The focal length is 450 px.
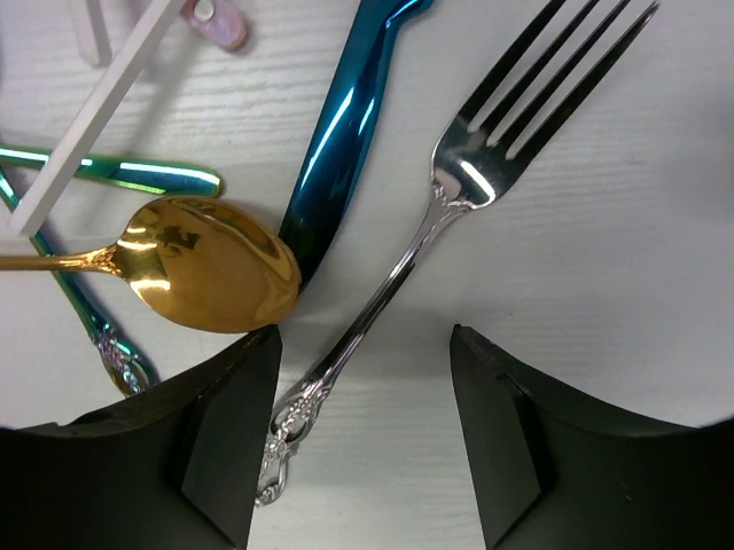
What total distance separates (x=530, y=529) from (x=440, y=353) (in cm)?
7.5

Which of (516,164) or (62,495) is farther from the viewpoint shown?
(516,164)

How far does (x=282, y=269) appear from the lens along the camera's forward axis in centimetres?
12.3

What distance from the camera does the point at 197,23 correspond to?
0.129 m

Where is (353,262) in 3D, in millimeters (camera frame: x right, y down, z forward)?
(-3, -3, 146)

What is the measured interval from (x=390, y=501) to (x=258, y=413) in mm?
74

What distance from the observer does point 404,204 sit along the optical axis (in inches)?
5.54

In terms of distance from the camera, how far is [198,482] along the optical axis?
0.270 ft

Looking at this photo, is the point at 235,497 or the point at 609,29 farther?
the point at 609,29

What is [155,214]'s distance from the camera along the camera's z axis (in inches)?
4.76

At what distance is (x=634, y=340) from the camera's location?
0.487 ft

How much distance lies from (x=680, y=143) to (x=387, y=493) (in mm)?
151

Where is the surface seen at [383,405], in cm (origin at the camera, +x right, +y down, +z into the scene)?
(0.7, 4.6, 15.8)

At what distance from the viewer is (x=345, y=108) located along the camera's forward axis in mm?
131

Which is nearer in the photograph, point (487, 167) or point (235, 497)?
point (235, 497)

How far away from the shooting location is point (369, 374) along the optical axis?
155mm

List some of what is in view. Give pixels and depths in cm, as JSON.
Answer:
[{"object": "gold spoon", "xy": [211, 264], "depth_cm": 11.8}, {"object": "teal handle", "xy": [149, 172], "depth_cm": 14.0}, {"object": "white stick", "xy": [92, 115], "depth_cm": 13.7}, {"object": "silver fork", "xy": [459, 172], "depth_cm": 13.7}, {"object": "blue handle", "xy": [344, 127], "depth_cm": 13.2}]

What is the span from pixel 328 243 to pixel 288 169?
0.026 metres
